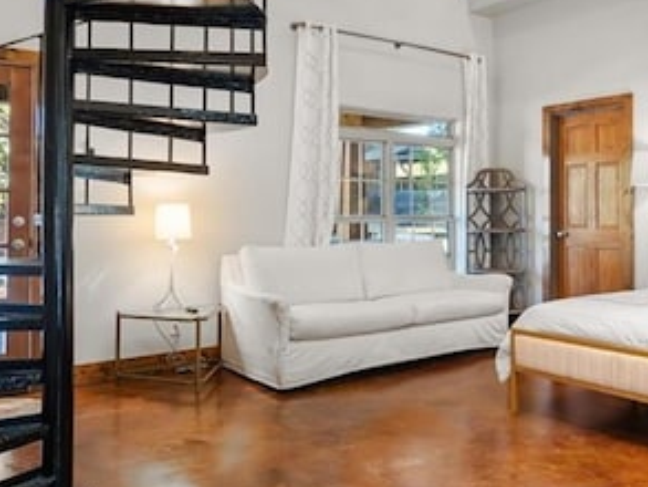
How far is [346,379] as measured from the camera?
4530mm

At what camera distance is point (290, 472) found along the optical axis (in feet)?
9.70

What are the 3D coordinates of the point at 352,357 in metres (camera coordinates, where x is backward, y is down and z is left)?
(-4.50, 0.76, -0.22)

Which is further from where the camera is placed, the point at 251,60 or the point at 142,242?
the point at 142,242

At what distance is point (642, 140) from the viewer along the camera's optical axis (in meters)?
4.99

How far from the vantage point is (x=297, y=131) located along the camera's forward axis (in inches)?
218

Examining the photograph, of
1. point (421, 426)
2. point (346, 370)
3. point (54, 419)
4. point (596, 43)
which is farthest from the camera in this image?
point (596, 43)

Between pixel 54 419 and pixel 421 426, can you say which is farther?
pixel 421 426

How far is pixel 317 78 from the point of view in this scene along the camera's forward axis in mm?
5541

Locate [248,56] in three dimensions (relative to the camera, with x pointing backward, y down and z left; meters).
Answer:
(-3.21, -0.87, 0.33)

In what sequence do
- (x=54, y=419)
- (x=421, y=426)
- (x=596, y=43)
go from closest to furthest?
(x=54, y=419) < (x=421, y=426) < (x=596, y=43)

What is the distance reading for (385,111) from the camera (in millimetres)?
5992

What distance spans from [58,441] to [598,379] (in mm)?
2295

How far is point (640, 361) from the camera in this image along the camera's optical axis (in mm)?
2837

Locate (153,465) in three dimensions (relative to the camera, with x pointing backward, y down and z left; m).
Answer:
(-3.18, 0.98, 0.71)

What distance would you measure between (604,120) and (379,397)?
322 centimetres

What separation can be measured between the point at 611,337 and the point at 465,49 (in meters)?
4.11

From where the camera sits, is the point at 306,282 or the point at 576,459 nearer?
the point at 576,459

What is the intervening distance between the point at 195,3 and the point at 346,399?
232cm

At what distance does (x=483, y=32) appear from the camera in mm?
6475

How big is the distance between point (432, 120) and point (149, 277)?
2897 mm

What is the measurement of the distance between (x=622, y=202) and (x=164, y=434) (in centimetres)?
390

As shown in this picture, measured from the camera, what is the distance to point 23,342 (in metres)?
4.63
